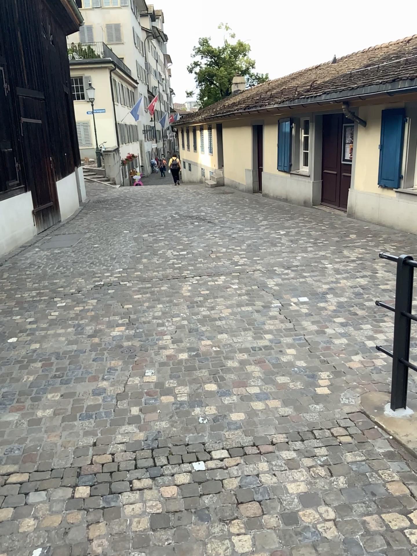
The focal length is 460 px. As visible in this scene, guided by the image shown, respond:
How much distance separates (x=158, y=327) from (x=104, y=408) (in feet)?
4.46

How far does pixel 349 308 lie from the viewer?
15.0 ft

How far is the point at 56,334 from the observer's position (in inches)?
167

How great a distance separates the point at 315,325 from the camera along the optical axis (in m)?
4.23

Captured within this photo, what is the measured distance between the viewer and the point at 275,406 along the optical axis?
3.01 meters

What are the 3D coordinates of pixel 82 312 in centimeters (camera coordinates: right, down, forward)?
(-129, 42, 476)

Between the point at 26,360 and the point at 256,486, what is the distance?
2.28 m

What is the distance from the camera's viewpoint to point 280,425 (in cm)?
280

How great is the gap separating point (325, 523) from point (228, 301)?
302cm

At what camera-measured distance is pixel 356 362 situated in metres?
3.54

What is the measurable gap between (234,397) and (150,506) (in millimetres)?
1088

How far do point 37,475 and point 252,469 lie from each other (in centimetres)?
112

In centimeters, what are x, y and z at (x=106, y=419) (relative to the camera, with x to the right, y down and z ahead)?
(-64, 93, 291)

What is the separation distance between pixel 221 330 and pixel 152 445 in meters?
1.72

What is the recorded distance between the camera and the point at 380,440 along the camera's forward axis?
2.61m

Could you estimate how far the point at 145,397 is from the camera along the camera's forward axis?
10.3 ft

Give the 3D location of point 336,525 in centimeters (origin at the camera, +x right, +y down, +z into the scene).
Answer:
(56, 110, 200)

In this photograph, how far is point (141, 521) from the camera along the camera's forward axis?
208cm
